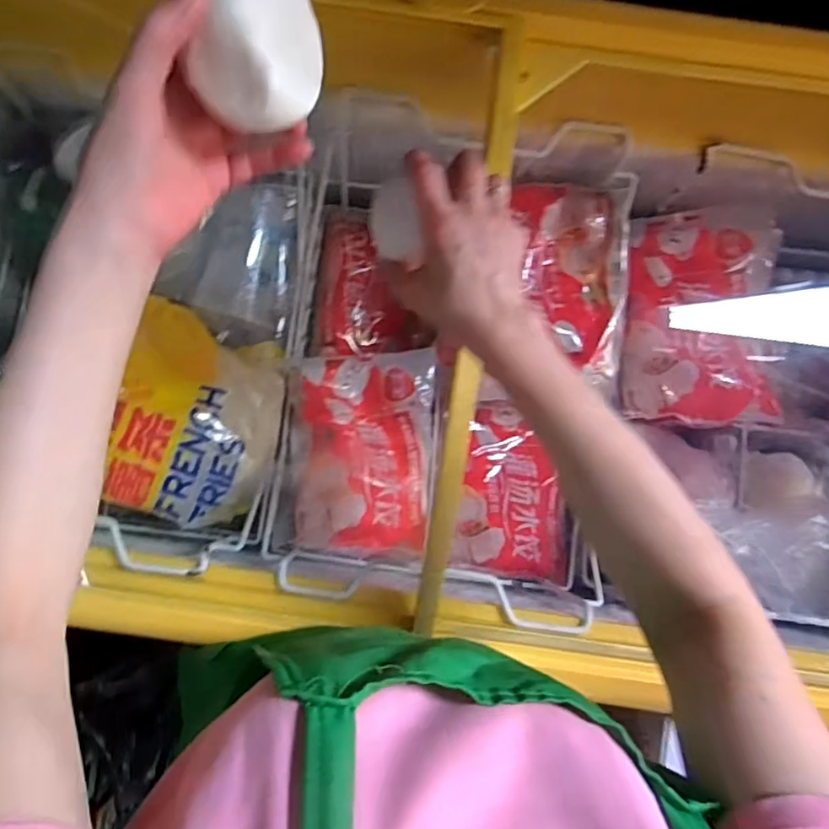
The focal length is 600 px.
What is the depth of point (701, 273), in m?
0.667
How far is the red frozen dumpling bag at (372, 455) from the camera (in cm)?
68.8
